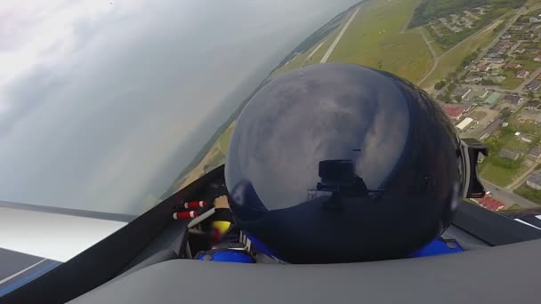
What does the black pilot helmet located at column 343, row 166 measure across? Use centimeters. Answer: 26.0 cm
Find the distance between the black pilot helmet located at column 343, row 166 and the camera. Use centimeters. Answer: 51.0 cm
